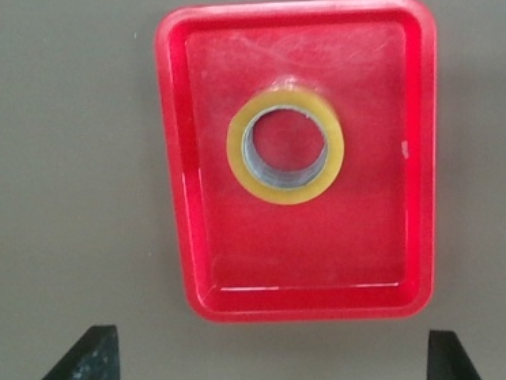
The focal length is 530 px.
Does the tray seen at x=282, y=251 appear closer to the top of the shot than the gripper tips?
yes
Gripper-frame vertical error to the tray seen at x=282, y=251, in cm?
down 10.0
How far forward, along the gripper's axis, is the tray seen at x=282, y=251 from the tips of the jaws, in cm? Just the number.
41.2
